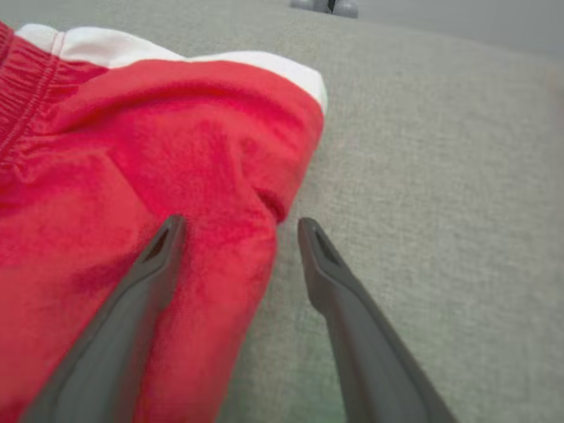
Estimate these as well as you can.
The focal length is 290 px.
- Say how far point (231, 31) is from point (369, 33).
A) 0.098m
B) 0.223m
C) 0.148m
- A
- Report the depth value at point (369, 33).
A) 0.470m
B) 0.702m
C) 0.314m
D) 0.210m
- D
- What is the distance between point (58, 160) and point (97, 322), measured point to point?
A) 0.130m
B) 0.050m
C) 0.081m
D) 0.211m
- C
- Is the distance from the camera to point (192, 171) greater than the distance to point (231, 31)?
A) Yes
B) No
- B
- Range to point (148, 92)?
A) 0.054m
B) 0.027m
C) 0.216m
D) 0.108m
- D
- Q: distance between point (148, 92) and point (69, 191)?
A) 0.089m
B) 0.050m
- B
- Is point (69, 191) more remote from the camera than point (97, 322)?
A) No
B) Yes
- B
